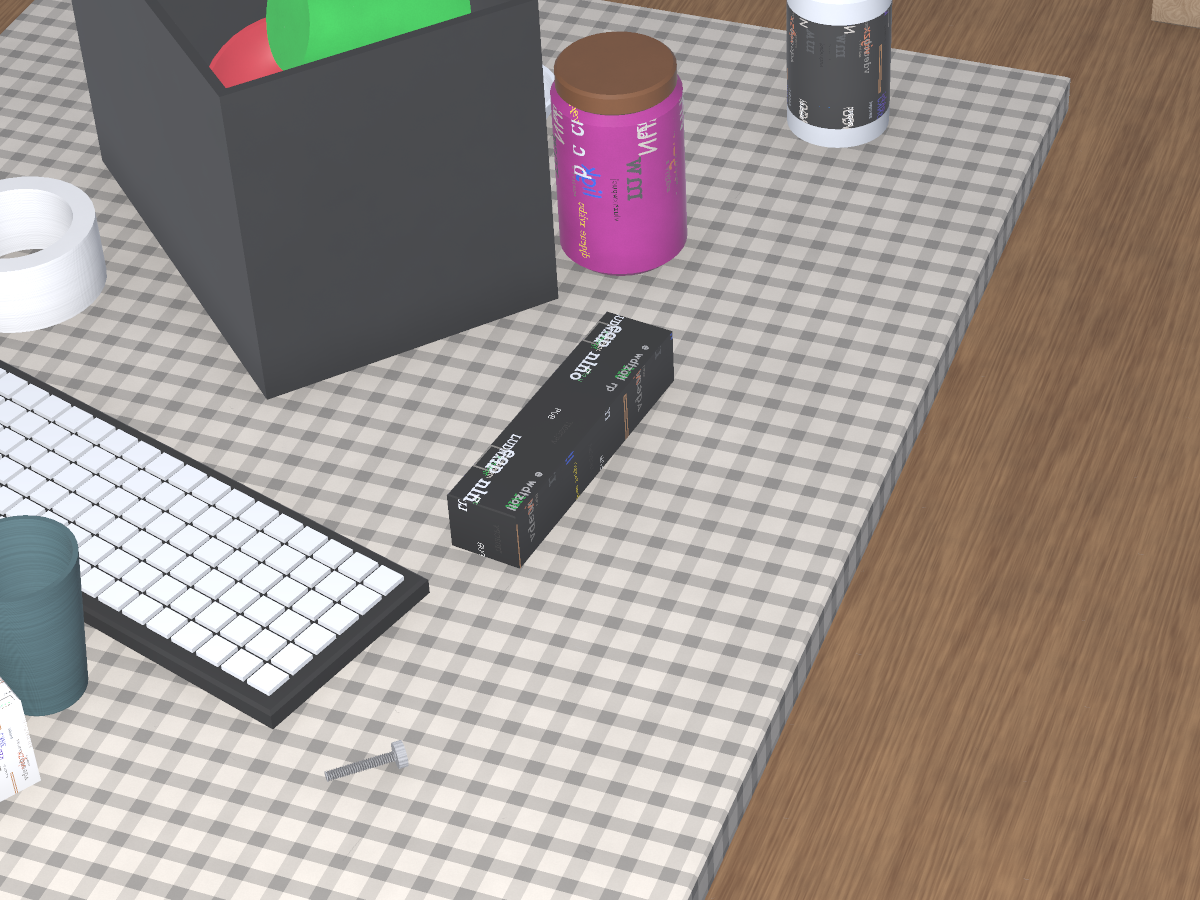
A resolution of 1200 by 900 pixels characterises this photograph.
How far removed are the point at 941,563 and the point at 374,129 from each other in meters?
1.25

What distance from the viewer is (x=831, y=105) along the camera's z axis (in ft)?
6.15

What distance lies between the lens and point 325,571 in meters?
1.57

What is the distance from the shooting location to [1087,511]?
2.81 m

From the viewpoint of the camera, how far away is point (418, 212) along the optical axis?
5.538ft

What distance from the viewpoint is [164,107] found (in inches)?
67.04

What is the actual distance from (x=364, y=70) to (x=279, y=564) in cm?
28.8

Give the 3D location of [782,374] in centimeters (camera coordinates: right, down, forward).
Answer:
(11.1, -4.6, 171.2)

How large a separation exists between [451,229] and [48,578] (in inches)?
13.68

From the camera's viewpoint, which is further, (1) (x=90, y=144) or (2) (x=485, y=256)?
(1) (x=90, y=144)

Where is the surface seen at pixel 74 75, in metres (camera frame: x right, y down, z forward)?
(-0.376, -0.268, 2.008)

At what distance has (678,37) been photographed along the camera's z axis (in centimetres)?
201.0

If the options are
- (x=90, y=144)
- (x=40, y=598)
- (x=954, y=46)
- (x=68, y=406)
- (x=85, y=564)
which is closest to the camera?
(x=40, y=598)

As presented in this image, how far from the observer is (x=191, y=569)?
5.172ft

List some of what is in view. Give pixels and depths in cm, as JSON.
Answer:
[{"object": "jar", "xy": [619, 153], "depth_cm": 172.8}, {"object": "box", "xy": [560, 440], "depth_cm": 161.2}]

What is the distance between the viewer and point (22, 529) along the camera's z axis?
1502 millimetres

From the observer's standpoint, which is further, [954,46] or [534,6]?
[954,46]

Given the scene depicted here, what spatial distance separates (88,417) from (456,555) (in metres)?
0.25
